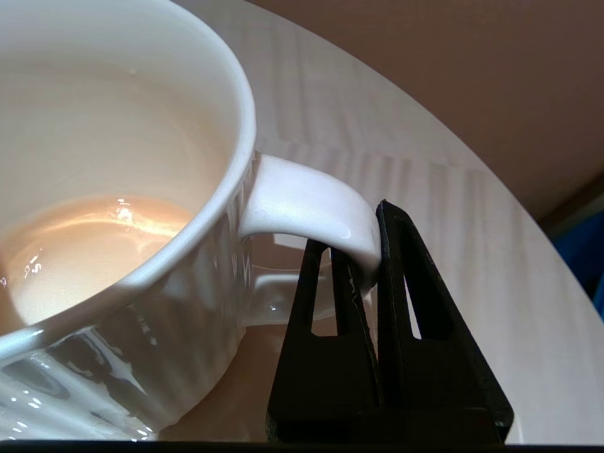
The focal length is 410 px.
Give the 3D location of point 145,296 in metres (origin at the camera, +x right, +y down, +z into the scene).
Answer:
(-0.025, 0.011, 0.068)

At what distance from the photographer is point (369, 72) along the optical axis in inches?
10.24

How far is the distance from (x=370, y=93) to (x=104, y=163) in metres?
0.163

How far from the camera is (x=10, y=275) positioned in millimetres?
146

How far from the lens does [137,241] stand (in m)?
0.158

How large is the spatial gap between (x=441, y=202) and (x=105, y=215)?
0.512 feet

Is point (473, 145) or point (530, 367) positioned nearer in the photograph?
point (530, 367)

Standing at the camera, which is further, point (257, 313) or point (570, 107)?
point (570, 107)

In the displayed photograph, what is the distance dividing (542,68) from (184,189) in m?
0.315

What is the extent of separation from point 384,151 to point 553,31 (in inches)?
7.41

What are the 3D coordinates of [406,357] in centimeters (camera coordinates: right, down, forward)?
(2.0, 2.5, 7.5)

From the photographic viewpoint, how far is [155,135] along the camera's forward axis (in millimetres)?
131

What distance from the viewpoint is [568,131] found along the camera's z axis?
377 mm

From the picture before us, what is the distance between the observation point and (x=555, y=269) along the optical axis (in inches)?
7.71

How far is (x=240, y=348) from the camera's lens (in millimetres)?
156

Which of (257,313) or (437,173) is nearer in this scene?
(257,313)

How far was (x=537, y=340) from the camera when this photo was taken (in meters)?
0.172

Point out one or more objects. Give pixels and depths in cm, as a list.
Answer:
- little pale orange tea (93, 251): 15.5 cm
